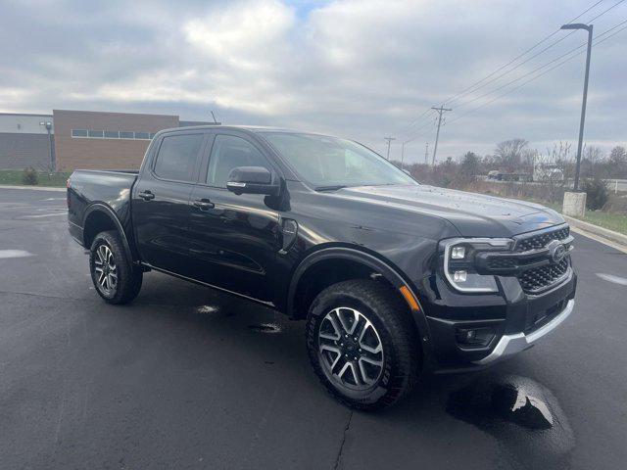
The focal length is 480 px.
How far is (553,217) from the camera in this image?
3.57 metres

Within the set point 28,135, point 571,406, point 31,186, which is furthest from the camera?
point 28,135

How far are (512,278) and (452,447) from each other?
42.2 inches

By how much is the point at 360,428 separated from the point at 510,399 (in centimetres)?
117

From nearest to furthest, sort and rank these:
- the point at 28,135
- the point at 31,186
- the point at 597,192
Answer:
the point at 597,192, the point at 31,186, the point at 28,135

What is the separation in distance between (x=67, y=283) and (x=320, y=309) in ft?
14.5

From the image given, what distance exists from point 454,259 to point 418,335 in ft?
1.75

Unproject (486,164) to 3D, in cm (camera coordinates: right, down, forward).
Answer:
(1534, -621, 4284)

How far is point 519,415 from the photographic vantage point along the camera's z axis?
127 inches

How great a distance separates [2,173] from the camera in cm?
3700

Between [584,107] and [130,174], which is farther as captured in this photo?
[584,107]

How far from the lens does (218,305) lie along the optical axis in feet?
17.9

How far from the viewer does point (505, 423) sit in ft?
10.3

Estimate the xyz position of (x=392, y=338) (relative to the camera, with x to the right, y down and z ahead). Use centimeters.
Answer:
(49, 64, 299)

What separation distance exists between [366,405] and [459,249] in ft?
3.97

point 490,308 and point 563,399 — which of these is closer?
point 490,308

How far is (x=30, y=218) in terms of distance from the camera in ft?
43.3

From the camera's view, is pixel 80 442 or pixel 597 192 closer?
pixel 80 442

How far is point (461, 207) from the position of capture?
3301mm

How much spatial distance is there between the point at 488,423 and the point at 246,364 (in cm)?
186

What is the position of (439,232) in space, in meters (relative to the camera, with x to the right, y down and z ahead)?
(0.75, -0.01, 2.86)

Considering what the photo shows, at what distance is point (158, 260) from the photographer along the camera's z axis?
474 cm

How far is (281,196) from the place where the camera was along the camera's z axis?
364cm
